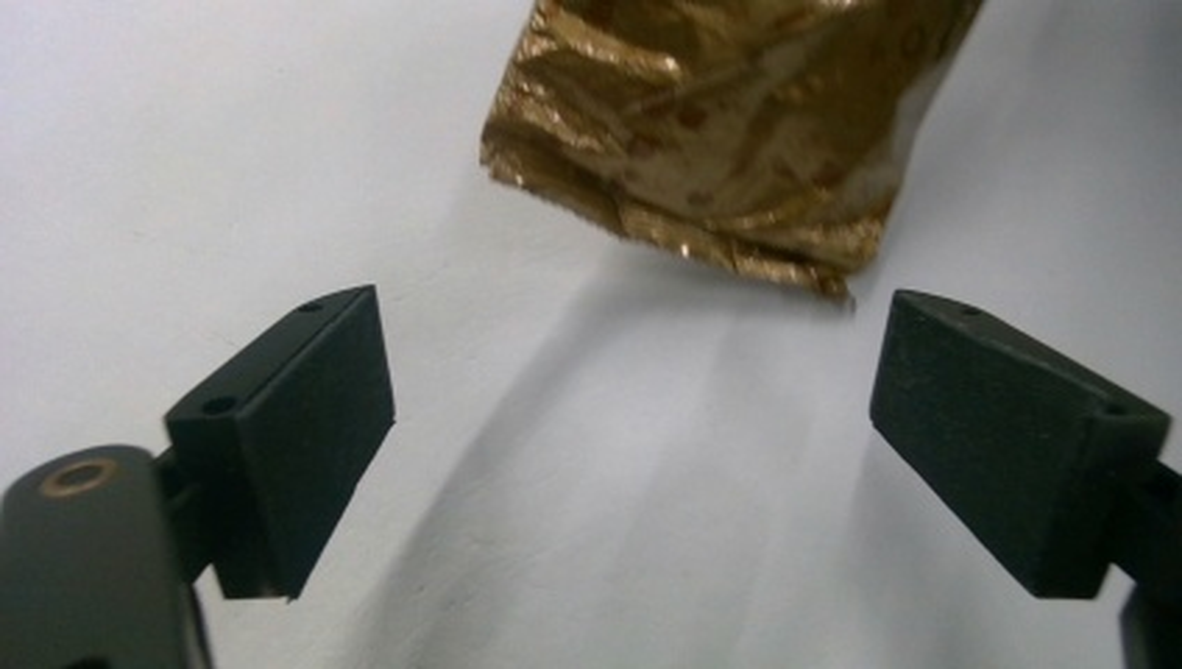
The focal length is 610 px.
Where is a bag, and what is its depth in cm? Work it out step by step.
Pixel: (723, 126)
Edges: (526, 31), (909, 153)
Size in the image = √((909 − 526)² + (153 − 31)²) = 402 px
Physical size ≈ 8.1 cm
Depth = focal length × physical size ÷ size in the image = 610 × 8.1 ÷ 402 = 12.3 cm
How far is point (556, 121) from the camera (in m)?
0.114
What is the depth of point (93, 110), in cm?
19.0
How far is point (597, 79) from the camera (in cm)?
11.0
